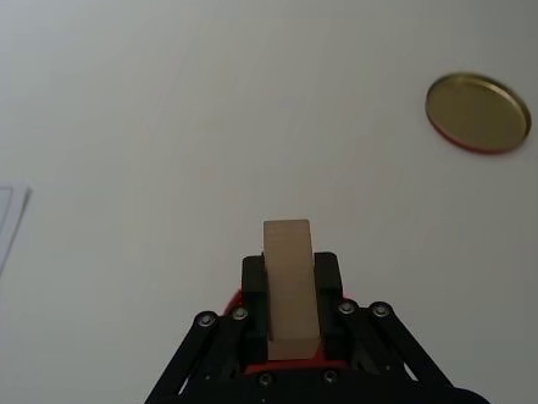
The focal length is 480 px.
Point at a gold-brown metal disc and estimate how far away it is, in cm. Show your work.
Position in the image: (476, 111)
Opposite edges: (428, 88), (526, 138)
Size in the image = sqrt((526 - 428)**2 + (138 - 88)**2) = 110 px
True size ~ 6.3 cm
Depth = focal length * true size / size in the image = 480 * 6.3 / 110 = 27.5 cm
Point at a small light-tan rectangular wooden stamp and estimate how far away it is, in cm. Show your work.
Position in the image: (288, 266)
Opposite edges: (287, 220), (295, 359)
Size in the image = sqrt((295 - 287)**2 + (359 - 220)**2) = 139 px
True size ~ 4.6 cm
Depth = focal length * true size / size in the image = 480 * 4.6 / 139 = 15.9 cm
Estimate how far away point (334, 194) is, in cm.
25.9
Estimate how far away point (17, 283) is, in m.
0.227
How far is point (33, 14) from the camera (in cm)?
32.5
